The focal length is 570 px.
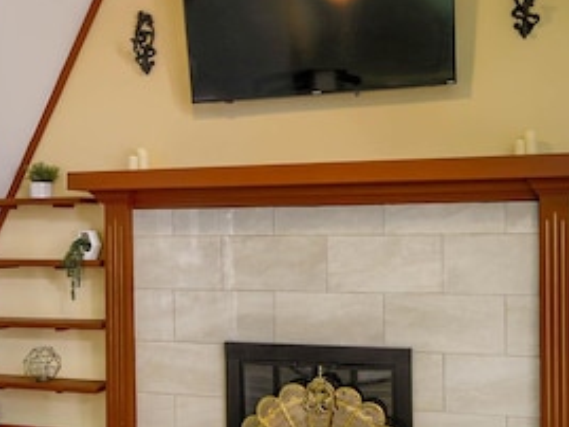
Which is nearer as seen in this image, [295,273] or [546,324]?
[546,324]

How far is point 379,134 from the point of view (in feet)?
10.0

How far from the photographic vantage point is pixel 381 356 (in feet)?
9.43

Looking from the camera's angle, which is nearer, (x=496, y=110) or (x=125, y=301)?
(x=496, y=110)

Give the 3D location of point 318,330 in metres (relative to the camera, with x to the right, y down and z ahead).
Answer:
(0.20, 0.63, 3.03)

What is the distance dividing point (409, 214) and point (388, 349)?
0.71m

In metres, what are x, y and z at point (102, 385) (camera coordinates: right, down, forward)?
(-1.04, 1.04, 3.57)

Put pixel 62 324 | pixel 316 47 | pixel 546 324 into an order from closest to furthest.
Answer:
pixel 546 324 → pixel 316 47 → pixel 62 324

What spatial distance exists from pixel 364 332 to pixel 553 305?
96cm

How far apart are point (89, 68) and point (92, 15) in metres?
0.32

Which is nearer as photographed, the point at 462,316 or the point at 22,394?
the point at 462,316

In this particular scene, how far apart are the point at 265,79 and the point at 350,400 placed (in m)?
1.77

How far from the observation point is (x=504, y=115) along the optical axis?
2814 mm

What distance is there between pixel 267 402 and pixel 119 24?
2418mm

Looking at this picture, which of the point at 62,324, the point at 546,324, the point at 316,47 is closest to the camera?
the point at 546,324

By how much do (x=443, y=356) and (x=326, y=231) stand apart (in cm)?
89

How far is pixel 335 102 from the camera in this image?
314 centimetres

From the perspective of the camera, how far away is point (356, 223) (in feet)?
9.73

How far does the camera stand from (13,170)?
399 cm

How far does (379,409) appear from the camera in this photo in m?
2.86

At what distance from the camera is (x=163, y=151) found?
141 inches

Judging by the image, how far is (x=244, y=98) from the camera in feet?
10.5

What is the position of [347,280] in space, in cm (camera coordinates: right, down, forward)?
(36, 36, 298)
